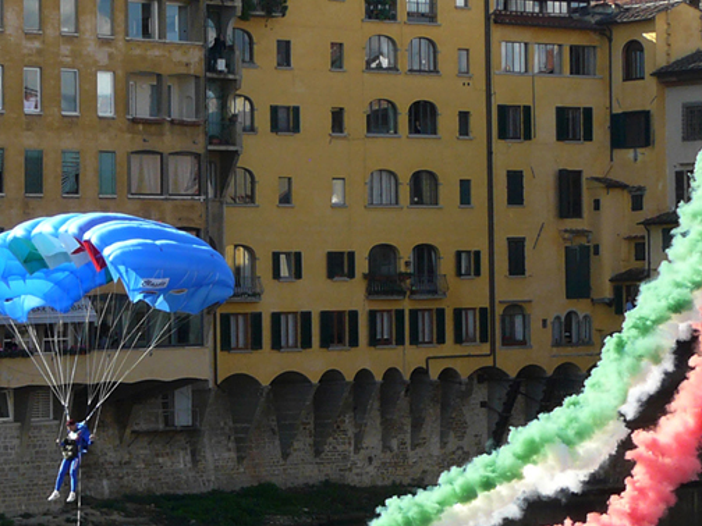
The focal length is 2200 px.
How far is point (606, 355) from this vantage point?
170ft

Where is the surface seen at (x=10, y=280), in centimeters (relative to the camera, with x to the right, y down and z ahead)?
(-875, 45, 5673)

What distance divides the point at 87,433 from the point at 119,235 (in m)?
5.69

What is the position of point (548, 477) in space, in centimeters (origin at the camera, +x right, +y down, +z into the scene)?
(461, 503, 5135)

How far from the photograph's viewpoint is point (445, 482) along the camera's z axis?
52.3 meters

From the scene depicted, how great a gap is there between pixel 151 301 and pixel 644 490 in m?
13.0

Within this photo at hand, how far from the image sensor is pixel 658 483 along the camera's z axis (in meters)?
52.2

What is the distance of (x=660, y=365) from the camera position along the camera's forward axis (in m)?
51.8

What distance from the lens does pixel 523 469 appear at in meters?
51.8

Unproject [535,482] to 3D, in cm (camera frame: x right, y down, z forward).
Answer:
(434, 516, 5163)

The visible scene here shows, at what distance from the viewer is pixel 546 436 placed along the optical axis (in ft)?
169

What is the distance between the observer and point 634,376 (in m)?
51.5

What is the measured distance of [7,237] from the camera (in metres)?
56.5

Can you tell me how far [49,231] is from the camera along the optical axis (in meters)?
56.0
